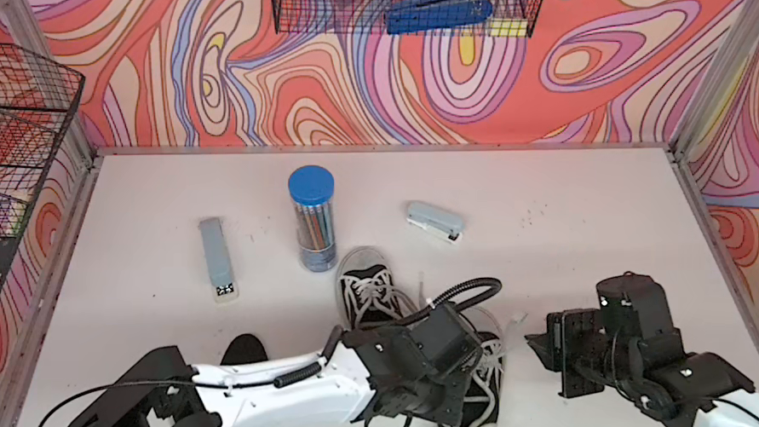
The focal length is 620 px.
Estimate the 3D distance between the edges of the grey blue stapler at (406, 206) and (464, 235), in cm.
11.4
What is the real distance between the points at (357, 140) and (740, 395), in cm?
83.2
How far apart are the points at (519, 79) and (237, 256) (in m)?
0.61
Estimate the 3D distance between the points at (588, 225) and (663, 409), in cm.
57.0
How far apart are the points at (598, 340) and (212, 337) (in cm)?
56.6
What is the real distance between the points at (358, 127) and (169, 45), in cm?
38.1
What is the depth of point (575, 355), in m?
0.73
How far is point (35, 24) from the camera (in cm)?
102.8
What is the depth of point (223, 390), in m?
0.49
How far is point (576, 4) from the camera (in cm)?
103.2
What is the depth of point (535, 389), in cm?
90.7
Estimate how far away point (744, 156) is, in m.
1.08
